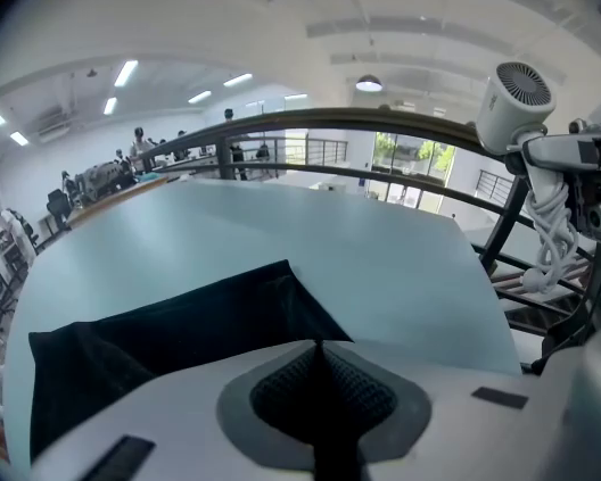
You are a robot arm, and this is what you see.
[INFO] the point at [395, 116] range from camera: 470 millimetres
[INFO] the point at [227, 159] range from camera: 948 millimetres
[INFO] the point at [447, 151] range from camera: 4506 millimetres
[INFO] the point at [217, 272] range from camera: 208 millimetres
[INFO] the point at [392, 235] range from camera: 284 millimetres
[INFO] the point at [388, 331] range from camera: 131 millimetres
